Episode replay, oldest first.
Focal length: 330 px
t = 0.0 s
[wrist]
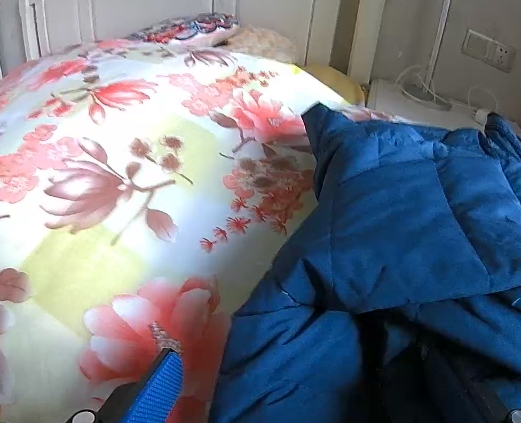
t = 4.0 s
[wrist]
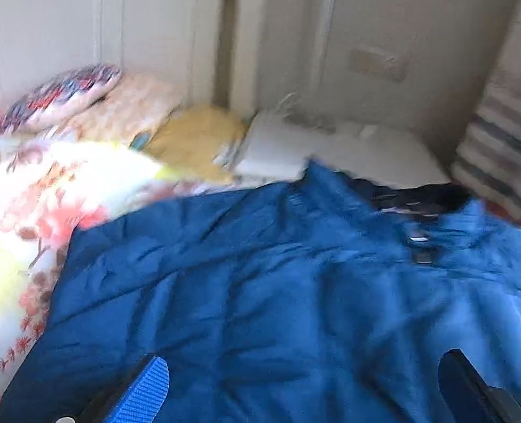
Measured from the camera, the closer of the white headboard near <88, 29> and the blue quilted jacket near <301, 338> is the blue quilted jacket.
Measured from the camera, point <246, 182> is 66.2 cm away.
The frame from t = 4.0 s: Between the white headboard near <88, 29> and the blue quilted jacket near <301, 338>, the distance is 109.6 cm.
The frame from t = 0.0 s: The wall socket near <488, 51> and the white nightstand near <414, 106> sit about 34.9 cm from each other.
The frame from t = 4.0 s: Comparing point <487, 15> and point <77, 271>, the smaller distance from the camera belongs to point <77, 271>.
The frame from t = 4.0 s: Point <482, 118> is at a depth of 65.7 cm.
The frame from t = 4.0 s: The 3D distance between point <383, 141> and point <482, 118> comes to 28.1 cm.
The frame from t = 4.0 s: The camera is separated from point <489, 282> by 17.7 cm.
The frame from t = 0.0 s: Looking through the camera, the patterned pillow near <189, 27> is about 69.2 cm away.
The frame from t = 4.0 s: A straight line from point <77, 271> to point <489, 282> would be 26.6 cm long.
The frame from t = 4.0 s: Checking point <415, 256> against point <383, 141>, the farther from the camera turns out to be point <383, 141>.
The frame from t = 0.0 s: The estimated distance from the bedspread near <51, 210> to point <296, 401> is 14.8 cm.
